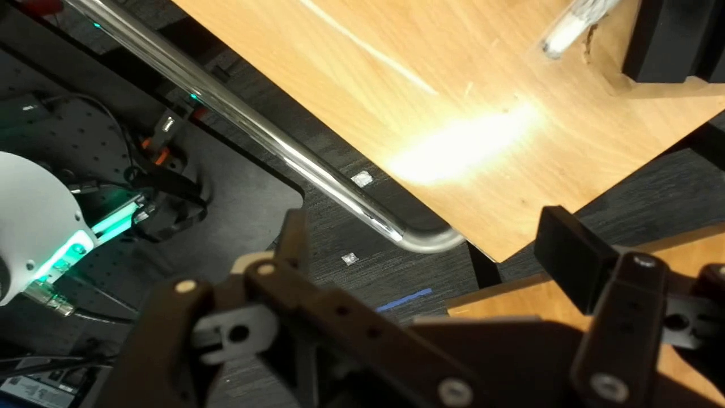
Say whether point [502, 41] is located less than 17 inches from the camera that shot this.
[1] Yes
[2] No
1
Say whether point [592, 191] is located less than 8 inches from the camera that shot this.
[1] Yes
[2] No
2
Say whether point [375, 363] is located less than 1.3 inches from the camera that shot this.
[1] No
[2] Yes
1
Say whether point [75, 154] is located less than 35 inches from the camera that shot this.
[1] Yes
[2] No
1
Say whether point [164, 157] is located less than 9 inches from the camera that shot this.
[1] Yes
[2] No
2
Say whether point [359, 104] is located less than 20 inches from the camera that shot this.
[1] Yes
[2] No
1
